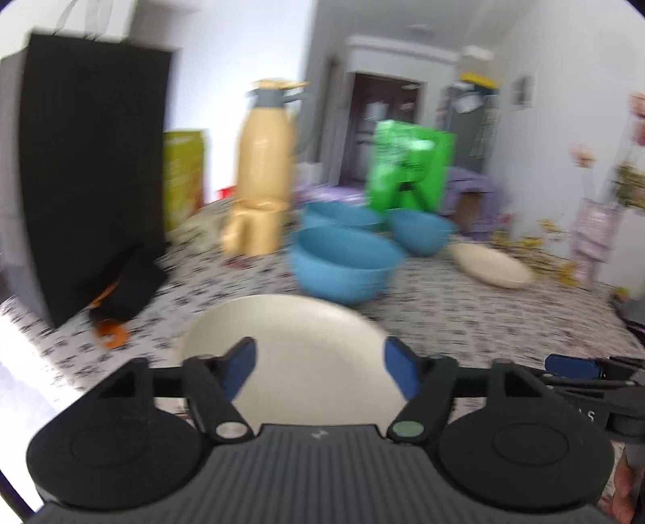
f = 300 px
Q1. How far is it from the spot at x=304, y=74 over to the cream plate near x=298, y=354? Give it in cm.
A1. 297.0 cm

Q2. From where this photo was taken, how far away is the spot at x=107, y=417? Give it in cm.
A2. 5.2 cm

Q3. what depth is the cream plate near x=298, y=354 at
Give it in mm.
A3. 297 mm

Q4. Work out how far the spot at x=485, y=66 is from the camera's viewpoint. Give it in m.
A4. 2.720 m

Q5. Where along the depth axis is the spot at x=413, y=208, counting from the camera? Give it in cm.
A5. 69.7 cm

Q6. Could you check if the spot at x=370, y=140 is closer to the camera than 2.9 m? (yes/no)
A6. No

